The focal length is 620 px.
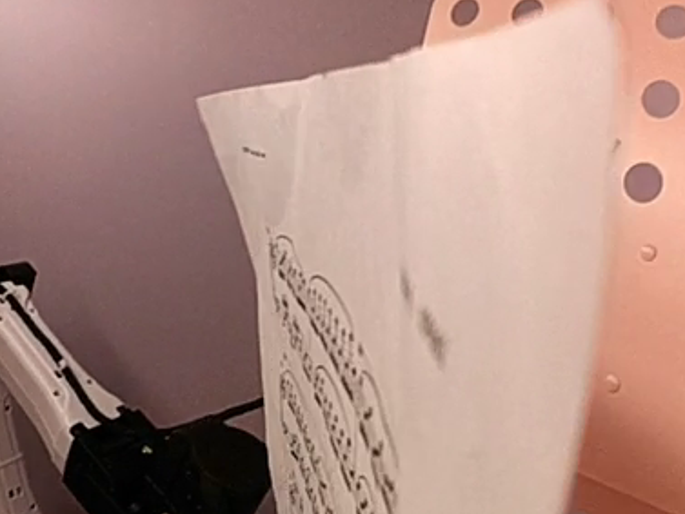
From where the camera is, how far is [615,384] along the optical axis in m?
0.266

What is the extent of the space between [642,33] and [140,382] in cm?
72.7

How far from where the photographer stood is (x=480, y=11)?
1.097ft

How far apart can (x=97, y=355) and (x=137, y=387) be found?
72mm

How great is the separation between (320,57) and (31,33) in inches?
14.74

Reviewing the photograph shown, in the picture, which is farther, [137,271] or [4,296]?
[137,271]

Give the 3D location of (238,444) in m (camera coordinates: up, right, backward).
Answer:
(-0.121, -0.069, -0.389)

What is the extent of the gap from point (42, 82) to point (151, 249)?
254mm

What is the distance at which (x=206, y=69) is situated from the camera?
75.0cm

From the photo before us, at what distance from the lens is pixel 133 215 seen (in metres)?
0.749

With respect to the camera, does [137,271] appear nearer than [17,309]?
No

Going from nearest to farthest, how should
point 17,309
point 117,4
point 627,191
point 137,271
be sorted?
point 627,191, point 17,309, point 117,4, point 137,271

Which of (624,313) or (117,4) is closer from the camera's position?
(624,313)

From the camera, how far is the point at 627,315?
26.6 centimetres

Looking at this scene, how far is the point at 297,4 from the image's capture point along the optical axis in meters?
0.773

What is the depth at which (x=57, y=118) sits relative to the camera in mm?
690

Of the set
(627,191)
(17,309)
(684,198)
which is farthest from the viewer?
(17,309)

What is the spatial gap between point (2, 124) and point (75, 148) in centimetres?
9.8

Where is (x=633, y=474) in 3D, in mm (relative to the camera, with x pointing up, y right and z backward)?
(-100, 135, -254)

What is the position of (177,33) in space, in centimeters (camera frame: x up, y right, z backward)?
(28.0, -20.7, -72.5)

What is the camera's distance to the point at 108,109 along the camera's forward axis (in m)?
0.712

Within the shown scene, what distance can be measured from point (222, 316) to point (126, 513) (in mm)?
447

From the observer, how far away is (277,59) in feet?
2.560
